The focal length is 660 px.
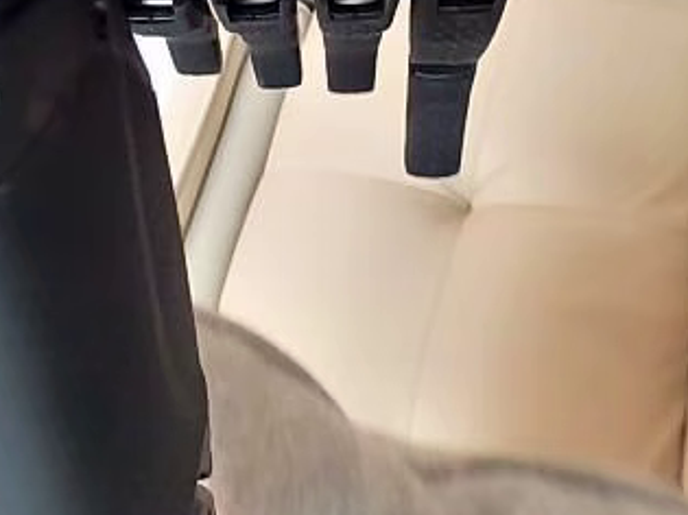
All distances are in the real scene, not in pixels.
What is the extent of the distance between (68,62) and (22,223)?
0.048 feet

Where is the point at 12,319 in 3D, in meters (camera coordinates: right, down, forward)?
(-0.026, 0.005, 0.050)

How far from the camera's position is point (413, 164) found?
6.08 inches

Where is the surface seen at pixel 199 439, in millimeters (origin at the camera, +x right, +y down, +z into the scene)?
(-17, 22, 81)

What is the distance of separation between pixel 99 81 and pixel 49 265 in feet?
0.06

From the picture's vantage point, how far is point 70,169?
5.3cm

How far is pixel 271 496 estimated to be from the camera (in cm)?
10.5

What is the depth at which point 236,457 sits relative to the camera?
10.5 cm

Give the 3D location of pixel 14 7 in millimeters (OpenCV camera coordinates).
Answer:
(-27, -20, 48)

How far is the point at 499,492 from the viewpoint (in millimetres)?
116

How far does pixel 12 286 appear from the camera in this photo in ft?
0.16

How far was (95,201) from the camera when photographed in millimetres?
56

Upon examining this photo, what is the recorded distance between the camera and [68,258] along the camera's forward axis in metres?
0.05

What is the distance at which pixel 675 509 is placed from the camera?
12.4 cm
